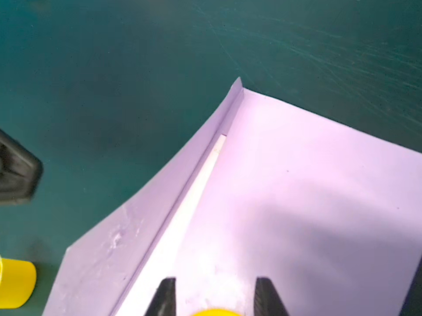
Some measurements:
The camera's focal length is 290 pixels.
How much greater is the camera distance to point (141, 166) than to point (421, 195)?
Answer:
From the camera, point (141, 166) is more distant than point (421, 195) by 6.5 cm.
Which is at less depth: point (393, 282) or the lilac envelope at (308, 202)?
Answer:
Out of point (393, 282) and the lilac envelope at (308, 202), closest to the camera is point (393, 282).
Is point (159, 15) set back farther from the camera than point (311, 296)? True or false?
Answer:
True.
Estimate the distance between the camera and point (158, 209).
Answer:
Looking through the camera, point (158, 209) is about 18.2 cm away.
